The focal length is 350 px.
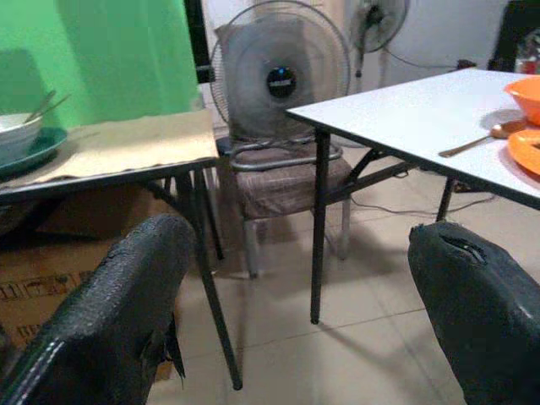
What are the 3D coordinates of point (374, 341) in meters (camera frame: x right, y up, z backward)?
(0.305, -0.405, -1.002)

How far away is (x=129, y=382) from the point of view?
0.213 ft

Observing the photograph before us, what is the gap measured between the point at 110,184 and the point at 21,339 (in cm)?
56.4

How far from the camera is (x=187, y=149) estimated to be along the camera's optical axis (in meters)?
0.618

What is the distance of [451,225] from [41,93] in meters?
0.897

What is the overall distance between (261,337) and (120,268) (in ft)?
3.479

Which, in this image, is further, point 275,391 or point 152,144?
point 275,391

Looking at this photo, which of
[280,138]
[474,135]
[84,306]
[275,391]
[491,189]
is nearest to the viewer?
[84,306]

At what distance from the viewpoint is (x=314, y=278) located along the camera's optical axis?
39.09 inches

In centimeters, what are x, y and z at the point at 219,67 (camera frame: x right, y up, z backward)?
(-15.7, 41.7, -106.3)

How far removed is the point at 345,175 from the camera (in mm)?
1070

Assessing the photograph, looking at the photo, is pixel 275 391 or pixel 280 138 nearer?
pixel 275 391

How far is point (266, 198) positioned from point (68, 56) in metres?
0.620

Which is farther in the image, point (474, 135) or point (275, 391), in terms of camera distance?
point (275, 391)

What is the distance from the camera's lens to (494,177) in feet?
1.448

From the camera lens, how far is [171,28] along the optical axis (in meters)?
0.750

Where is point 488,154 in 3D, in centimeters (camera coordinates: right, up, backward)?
(31.7, 7.0, -49.8)

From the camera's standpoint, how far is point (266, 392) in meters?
0.911

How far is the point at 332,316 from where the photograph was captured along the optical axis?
1.091m

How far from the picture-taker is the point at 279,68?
104.5 cm

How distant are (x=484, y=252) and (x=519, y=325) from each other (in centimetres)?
2.1

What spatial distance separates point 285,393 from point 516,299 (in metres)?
0.971

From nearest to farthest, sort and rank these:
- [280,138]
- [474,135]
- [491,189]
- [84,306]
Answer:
[84,306]
[491,189]
[474,135]
[280,138]
